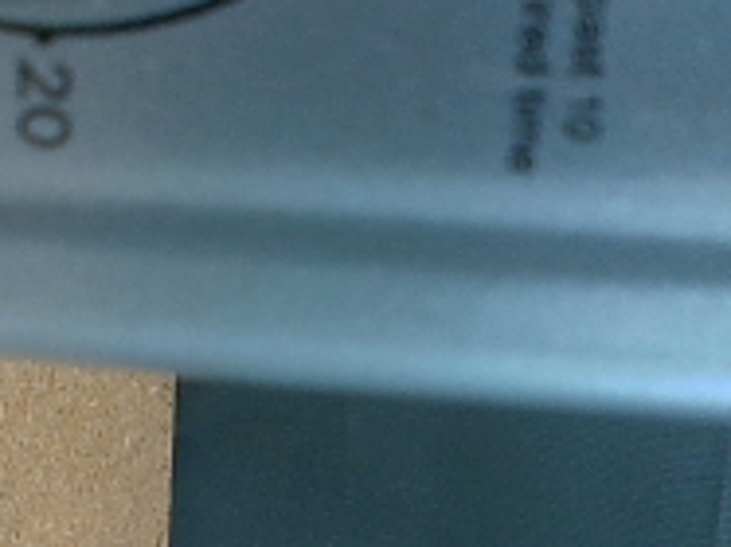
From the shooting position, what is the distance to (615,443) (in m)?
0.403

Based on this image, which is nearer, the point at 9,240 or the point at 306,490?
the point at 9,240

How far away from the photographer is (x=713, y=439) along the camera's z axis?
1.301ft

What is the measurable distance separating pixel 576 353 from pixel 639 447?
35.7 centimetres

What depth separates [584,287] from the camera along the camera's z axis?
5.8 centimetres

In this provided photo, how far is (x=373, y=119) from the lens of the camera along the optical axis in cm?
5.7

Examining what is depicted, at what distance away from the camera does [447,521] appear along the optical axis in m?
0.420

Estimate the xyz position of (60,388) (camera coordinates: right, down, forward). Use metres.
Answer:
(-0.087, 0.033, 0.336)

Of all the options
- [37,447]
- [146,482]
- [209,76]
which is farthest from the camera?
[146,482]

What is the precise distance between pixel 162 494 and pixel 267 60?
39.0 cm

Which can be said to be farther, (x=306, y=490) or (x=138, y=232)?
(x=306, y=490)

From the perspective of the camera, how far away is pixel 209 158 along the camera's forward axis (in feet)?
0.190

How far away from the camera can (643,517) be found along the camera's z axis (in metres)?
0.405

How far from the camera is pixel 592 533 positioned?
41.0 cm

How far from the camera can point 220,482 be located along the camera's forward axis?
1.428 feet

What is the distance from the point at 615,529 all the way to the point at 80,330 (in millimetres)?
371

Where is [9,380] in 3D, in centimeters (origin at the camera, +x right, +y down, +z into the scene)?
(-9.2, 2.8, 30.5)

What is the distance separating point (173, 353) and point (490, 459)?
36.2cm

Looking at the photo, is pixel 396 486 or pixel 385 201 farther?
pixel 396 486

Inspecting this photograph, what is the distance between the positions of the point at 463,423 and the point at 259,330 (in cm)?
35.9

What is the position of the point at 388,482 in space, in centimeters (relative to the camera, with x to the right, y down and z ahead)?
(0.8, 7.4, 42.2)

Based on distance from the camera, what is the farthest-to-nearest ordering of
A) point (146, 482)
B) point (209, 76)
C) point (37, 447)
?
point (146, 482) → point (37, 447) → point (209, 76)
